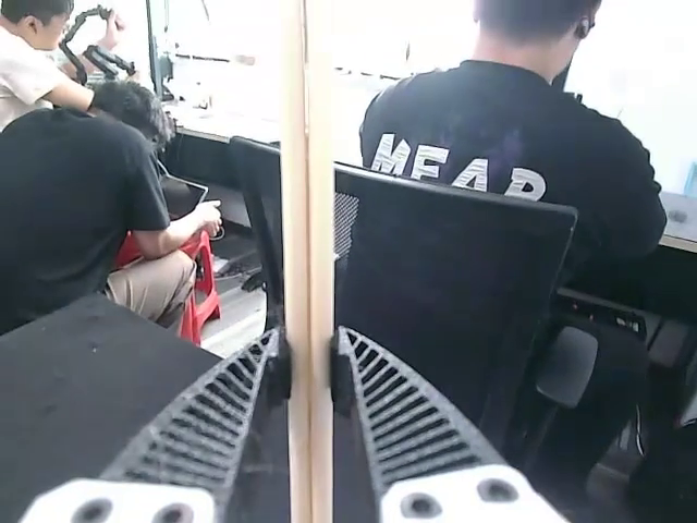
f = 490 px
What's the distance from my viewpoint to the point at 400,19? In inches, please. 69.9 in.
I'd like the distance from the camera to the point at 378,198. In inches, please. 23.5 in.
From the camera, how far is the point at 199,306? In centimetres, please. 149.2 cm.
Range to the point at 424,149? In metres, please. 0.699 m.
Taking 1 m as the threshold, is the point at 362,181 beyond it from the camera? Nope.
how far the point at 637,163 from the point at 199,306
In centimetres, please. 121.2 cm.
